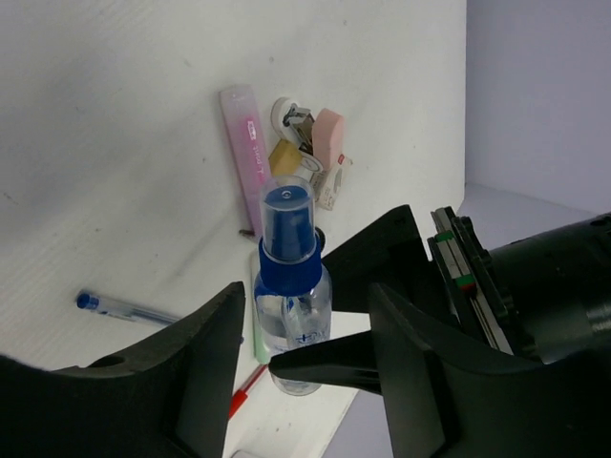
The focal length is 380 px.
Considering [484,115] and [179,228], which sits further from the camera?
[484,115]

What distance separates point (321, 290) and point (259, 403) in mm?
299

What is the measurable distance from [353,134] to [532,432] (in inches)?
13.67

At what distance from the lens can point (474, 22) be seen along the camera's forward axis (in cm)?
55.2

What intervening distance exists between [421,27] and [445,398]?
44.5 cm

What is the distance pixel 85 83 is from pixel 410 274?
0.177 m

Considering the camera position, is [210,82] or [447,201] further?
[447,201]

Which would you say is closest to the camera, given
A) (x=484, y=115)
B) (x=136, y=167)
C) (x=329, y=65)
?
(x=136, y=167)

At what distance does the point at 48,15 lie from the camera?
155mm

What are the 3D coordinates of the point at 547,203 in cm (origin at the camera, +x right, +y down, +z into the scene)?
(47.1, -5.5, 73.9)

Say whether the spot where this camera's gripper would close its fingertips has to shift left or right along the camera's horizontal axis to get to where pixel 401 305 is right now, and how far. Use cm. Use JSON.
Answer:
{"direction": "right", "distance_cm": 2.9}

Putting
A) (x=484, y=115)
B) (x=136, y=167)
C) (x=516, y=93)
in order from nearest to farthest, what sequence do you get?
(x=136, y=167), (x=516, y=93), (x=484, y=115)

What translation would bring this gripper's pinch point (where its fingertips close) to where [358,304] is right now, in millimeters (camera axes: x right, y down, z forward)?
(27, 15, 47)

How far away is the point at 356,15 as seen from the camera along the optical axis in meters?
0.317

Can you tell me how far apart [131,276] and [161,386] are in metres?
0.179

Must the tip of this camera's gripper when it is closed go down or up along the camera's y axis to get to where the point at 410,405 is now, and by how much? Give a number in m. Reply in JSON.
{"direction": "down", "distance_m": 0.019}

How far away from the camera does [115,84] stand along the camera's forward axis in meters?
0.184

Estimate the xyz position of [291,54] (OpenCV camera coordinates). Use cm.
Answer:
(-1.4, -12.9, 27.2)

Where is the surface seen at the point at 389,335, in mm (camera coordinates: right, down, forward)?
(23, 31, 111)

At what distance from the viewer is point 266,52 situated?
253mm

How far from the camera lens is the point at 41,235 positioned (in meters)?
0.179

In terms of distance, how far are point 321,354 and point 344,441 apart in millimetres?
536

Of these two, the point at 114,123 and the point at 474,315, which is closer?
the point at 474,315

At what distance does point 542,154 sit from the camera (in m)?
0.669

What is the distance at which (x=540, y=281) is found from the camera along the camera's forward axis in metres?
0.155

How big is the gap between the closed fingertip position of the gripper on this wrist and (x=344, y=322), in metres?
0.363

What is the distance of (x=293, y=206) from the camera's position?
111 mm
